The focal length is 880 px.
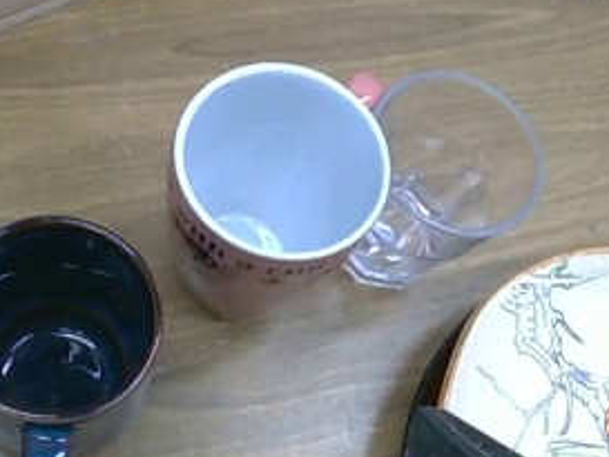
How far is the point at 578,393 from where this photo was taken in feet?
1.12

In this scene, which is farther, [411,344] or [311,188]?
[411,344]

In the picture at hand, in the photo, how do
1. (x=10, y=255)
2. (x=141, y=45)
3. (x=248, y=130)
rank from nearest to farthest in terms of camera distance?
(x=10, y=255), (x=248, y=130), (x=141, y=45)

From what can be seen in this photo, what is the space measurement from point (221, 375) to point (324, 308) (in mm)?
51

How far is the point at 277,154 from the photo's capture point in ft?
1.05

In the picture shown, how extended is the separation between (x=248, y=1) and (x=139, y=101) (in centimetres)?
7.5

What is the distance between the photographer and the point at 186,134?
0.886ft

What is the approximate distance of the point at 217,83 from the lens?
0.913ft

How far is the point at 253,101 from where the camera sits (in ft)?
0.97

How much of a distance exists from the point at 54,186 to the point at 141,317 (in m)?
0.10

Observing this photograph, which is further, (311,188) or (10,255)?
(311,188)

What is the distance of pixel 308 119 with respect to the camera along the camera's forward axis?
0.30 metres

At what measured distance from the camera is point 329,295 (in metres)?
0.36

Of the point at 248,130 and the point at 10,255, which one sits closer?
the point at 10,255

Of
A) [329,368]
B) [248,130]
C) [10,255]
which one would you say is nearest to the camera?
[10,255]

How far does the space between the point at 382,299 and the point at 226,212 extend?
2.88 inches

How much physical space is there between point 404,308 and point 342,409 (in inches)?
2.02

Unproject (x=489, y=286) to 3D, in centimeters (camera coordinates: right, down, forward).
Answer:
(7.6, 2.5, 37.6)

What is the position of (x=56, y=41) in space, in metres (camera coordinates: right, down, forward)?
(-0.107, -0.080, 0.374)

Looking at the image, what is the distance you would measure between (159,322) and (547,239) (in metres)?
0.21

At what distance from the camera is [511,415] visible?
0.33 meters

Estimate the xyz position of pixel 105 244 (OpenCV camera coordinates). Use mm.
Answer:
(-60, 5, 259)

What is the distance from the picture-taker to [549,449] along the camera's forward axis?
12.97 inches
